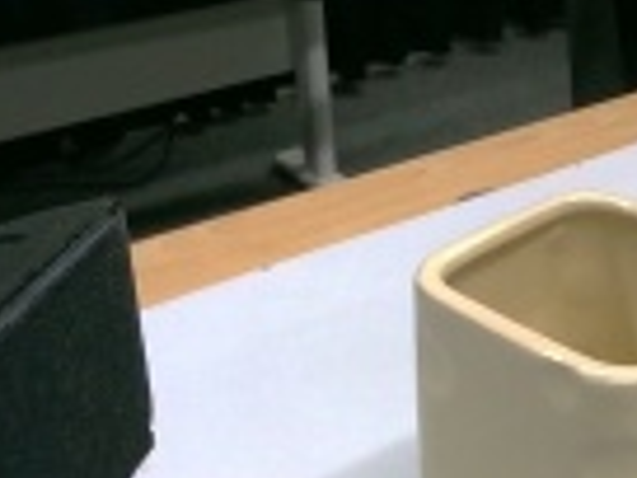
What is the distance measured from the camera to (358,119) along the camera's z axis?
2.402m

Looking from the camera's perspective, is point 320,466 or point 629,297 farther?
point 320,466

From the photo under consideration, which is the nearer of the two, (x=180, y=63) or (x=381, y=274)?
(x=381, y=274)

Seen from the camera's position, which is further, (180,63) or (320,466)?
(180,63)

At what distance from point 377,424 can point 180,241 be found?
0.218 metres

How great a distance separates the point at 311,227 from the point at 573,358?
0.353m

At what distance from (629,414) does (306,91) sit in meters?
1.784

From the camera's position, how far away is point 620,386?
8.60 inches

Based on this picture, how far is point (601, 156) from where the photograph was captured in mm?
595

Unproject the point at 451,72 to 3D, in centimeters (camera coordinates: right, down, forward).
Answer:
(35.3, -42.9, 264.6)

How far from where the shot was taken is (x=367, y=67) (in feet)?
8.537

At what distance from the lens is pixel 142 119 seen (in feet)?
7.913

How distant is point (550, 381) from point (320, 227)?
1.138 feet

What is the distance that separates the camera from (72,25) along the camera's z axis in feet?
7.201

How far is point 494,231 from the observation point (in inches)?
11.30

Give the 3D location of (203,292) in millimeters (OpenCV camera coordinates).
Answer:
(-51, 26, 493)

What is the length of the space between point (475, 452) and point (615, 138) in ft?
1.414

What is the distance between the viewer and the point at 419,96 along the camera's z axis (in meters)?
2.520

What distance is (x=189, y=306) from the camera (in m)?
0.482

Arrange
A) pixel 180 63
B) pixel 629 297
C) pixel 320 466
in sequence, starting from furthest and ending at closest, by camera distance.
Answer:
pixel 180 63 > pixel 320 466 > pixel 629 297

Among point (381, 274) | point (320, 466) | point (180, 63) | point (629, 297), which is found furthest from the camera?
point (180, 63)

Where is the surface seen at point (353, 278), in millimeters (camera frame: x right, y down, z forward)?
(19, 19, 492)

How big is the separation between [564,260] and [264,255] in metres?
0.264
